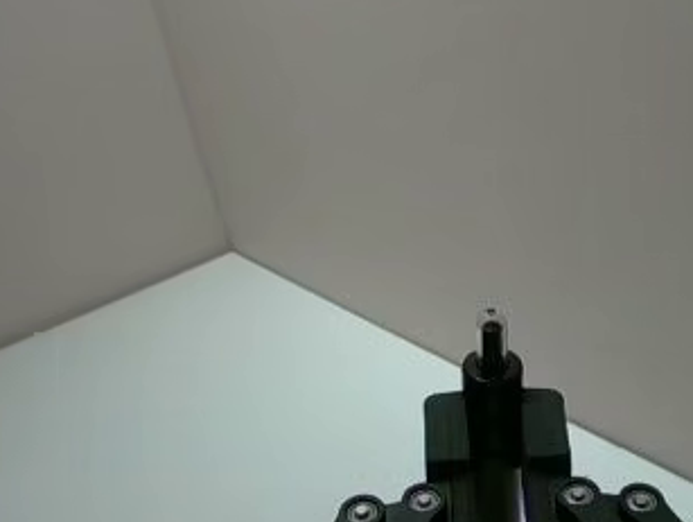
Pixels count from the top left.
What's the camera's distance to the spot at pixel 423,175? approx. 620 mm
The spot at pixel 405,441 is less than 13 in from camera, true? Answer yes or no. no
